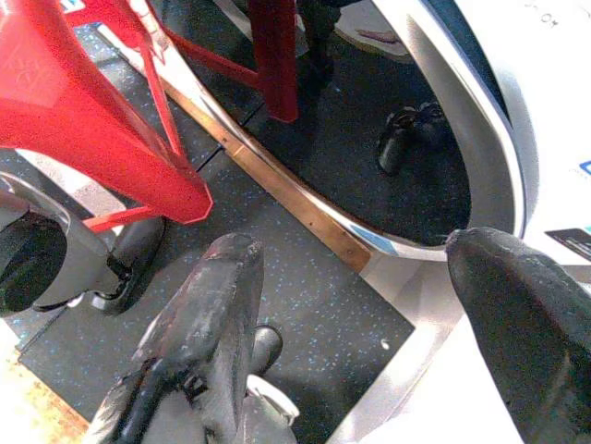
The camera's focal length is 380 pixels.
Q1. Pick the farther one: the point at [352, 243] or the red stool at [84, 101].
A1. the point at [352, 243]

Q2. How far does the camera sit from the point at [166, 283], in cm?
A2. 66.9 centimetres

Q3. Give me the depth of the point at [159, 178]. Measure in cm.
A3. 47.6 centimetres

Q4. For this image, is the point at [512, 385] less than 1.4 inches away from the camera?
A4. no

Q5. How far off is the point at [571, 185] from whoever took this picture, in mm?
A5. 233 millimetres

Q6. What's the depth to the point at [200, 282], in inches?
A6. 2.7 inches

